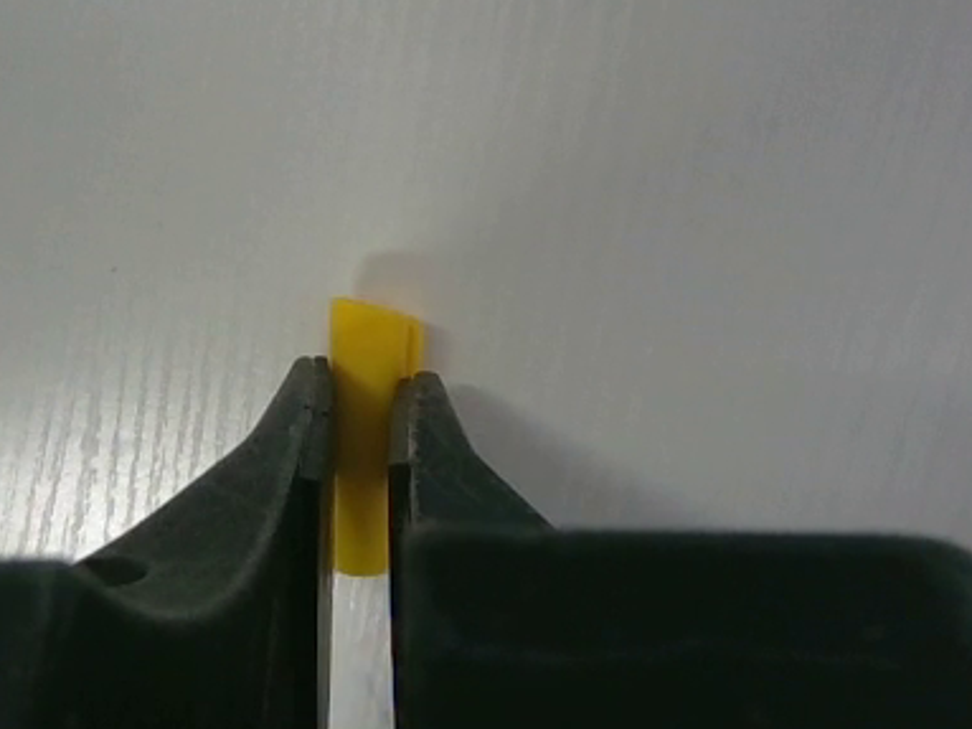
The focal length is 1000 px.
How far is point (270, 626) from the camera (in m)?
0.078
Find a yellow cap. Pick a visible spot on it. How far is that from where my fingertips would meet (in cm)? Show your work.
Where the fingertips would meet: pixel (397, 380), depth ≈ 14.9 cm
Yellow cap: pixel (376, 331), depth ≈ 15.1 cm
Forward = object depth - fingertip depth = 15.1 - 14.9 = 0.2 cm
Right of the fingertips ≈ -0.3 cm
Down from the fingertips ≈ -0.7 cm
Distance = sqrt(forward^2 + right^2 + down^2) = sqrt(0.2^2 + (-0.3)^2 + (-0.7)^2) = 0.8 cm
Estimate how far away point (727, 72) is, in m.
0.148
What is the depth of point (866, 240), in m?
0.149
